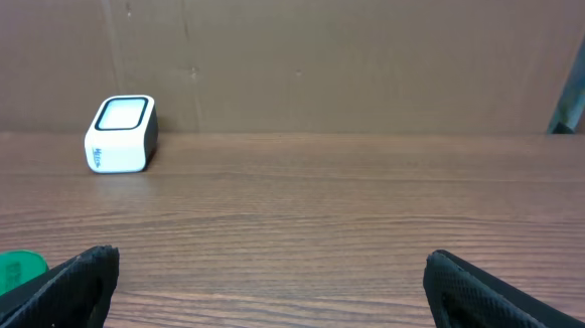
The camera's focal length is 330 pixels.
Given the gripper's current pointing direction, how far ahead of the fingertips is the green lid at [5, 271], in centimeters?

Looks like 9.5cm.

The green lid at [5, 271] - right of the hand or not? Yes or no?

No

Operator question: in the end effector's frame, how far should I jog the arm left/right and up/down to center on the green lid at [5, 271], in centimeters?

Move the gripper 18.5cm left and 10.2cm down.

